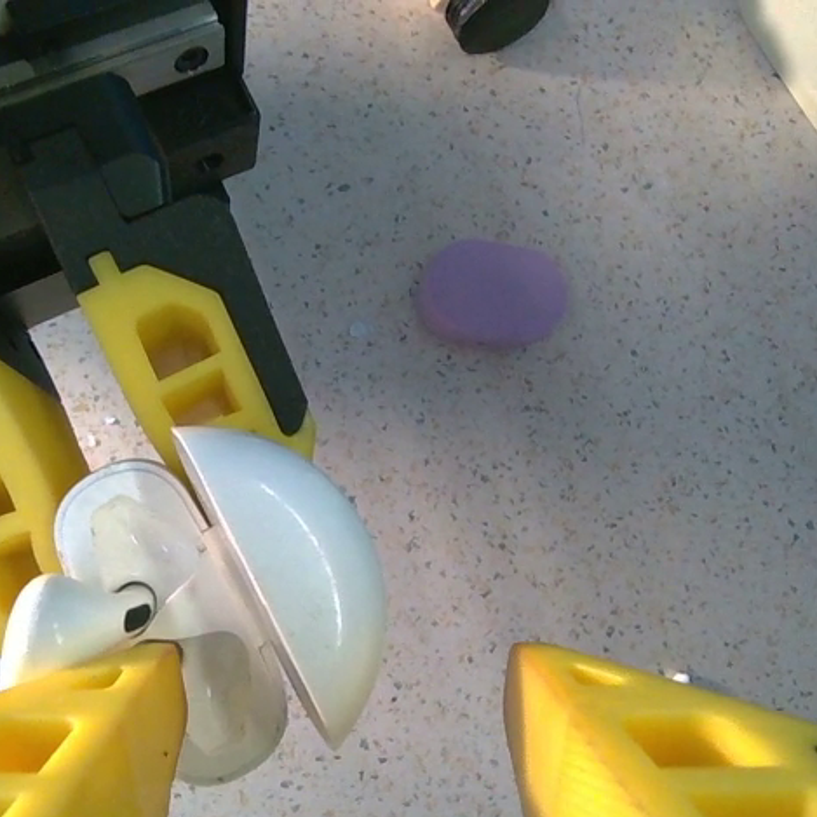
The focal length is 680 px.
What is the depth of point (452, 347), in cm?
29.6
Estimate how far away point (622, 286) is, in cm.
30.7
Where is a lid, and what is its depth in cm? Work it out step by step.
Location: (303, 561)
Endpoints: (238, 430), (370, 693)
Span in pixels = √((370 - 238)² + (693 - 430)²) = 294 px
True span ≈ 3.9 cm
Depth = focal length · true span / span in pixels = 680 · 3.9 / 294 = 9.0 cm
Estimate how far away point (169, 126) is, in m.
0.112
